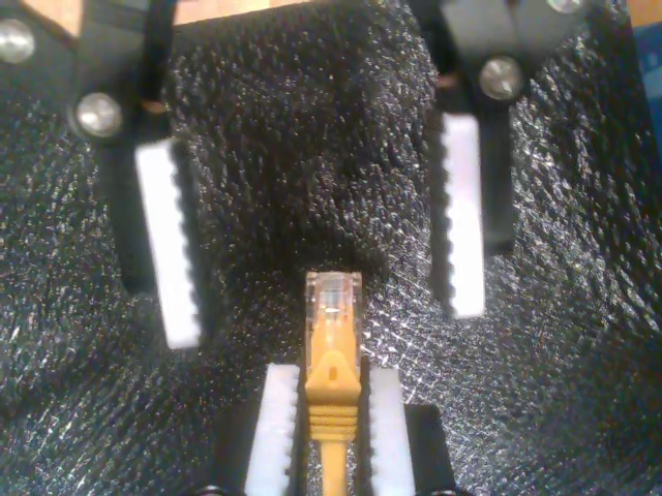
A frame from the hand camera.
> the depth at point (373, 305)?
17.1 inches
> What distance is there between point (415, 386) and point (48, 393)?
9.9 inches
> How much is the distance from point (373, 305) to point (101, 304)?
7.4 inches
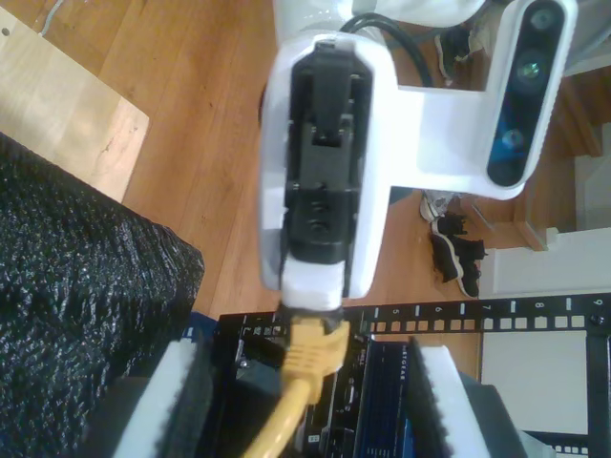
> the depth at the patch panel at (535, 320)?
19.5 inches
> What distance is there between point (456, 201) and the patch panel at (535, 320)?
139.2 inches
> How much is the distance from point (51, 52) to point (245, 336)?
15.2 inches
